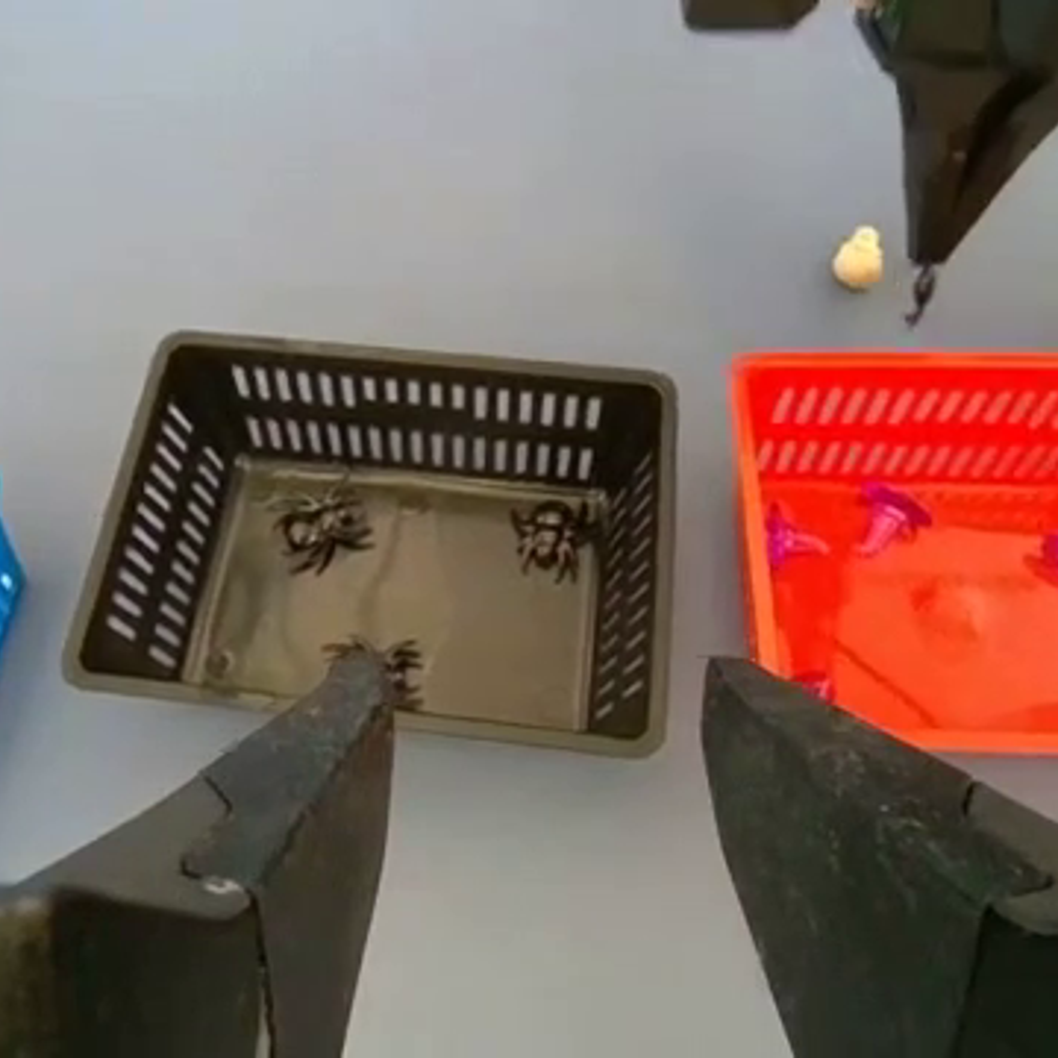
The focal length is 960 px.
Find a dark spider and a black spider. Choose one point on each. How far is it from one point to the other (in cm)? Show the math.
Dark spider: at (324, 530), depth ≈ 31.6 cm
Black spider: at (404, 656), depth ≈ 29.8 cm
Difference across the image ≈ 4.8 cm
Depth difference = 31.6 − 29.8 = 1.8 cm
Total distance = √(difference across the image² + depth difference²) = √(4.8² + 1.8²) = 5.1 cm
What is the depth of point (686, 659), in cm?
29.6
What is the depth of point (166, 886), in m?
0.059
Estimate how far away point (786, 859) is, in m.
0.081
